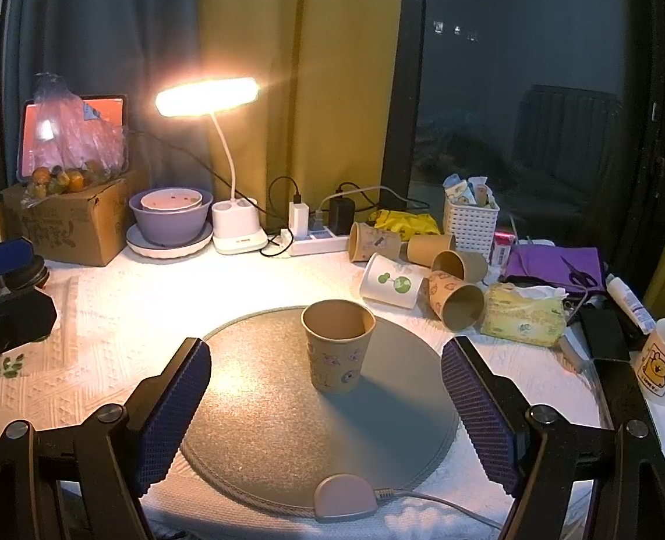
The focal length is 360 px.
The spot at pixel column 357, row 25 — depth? 512mm
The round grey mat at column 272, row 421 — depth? 328mm
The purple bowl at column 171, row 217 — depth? 571mm
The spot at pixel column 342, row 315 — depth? 383mm
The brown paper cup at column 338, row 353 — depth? 330mm
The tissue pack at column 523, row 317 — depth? 432mm
